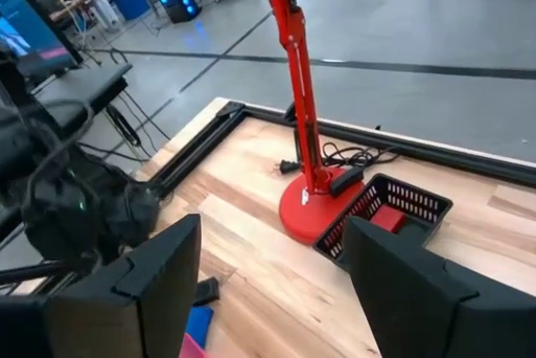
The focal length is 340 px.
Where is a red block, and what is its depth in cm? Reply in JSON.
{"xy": [389, 217], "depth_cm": 48.9}
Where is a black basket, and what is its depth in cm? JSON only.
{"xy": [423, 205], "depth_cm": 46.8}
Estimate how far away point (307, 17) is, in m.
3.40
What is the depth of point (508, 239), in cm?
42.1
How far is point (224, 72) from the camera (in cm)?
330.0
